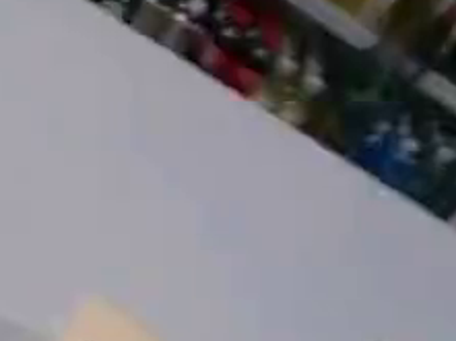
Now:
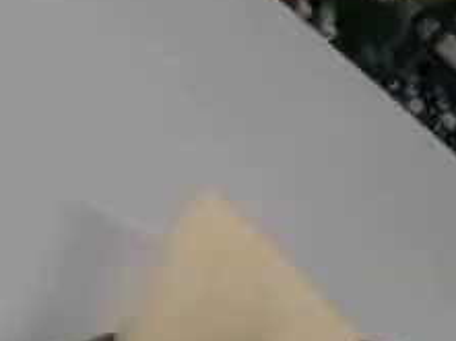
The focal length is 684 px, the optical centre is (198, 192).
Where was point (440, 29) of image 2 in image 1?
[421, 67]
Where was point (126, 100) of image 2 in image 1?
[47, 209]
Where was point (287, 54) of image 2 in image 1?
[222, 135]
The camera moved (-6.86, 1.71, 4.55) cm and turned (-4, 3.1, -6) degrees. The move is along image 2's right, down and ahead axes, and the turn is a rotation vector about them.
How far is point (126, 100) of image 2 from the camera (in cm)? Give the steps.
Match in image 1: (47, 209)
Lens distortion: small
Without the rotation = (47, 209) rotated by (4, -3.1, 6) degrees = (9, 143)
Parallax in x = 9 - 126 = -117 px
Pixels from centre = 9 - 198 = -189 px
Depth = (focal length × move right - pixels from centre × move ahead) / parallax = (684 × (-6.86) - (-189) × 4.55) / (-117) = (-4692.24 - (-859.95)) / (-117) = -3832.29 / (-117) = 32.8 cm
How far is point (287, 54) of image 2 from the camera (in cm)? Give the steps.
Match in image 1: (222, 135)
Lens distortion: small
Without the rotation = (222, 135) rotated by (4, -3.1, 6) degrees = (193, 88)
Parallax in x = 193 - 287 = -94 px
Pixels from centre = 193 - 198 = -5 px
Depth = (focal length × move right - pixels from centre × move ahead) / parallax = (684 × (-6.86) - (-5) × 4.55) / (-94) = (-4692.24 - (-22.75)) / (-94) = -4669.49 / (-94) = 49.7 cm
